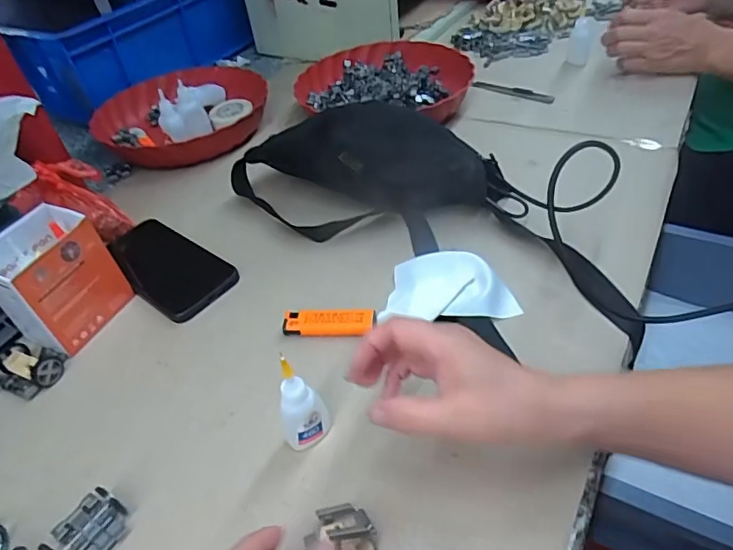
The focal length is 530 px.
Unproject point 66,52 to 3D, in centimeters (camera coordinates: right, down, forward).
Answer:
(-42.7, -31.7, 75.1)

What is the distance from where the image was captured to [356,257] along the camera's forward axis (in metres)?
0.561

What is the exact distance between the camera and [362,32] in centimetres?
86.7

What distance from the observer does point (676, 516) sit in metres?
0.458

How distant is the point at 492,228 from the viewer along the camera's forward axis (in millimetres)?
531

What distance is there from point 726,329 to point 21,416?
2.792ft

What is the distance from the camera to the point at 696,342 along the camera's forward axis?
0.764 meters

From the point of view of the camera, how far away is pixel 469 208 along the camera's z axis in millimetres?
557

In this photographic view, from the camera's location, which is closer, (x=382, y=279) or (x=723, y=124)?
(x=382, y=279)

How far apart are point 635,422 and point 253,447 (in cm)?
25.6

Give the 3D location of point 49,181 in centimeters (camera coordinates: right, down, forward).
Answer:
(-34.6, -10.2, 57.5)

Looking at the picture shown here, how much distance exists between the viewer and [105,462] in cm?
39.2

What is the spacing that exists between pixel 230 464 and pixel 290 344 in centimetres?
11.2

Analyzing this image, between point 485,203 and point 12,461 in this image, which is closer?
point 12,461

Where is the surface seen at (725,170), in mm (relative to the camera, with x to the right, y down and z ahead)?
(502, -146, 738)

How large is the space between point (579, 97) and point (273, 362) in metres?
0.554

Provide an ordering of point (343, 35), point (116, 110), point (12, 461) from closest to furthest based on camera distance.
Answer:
point (12, 461) < point (116, 110) < point (343, 35)

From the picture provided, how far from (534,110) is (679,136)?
0.586ft

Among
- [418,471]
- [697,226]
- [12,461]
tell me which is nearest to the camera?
[418,471]

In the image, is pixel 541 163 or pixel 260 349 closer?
pixel 260 349

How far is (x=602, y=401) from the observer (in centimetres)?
31.1

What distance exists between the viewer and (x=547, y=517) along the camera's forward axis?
1.075 feet

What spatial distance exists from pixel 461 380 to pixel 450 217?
0.930 feet
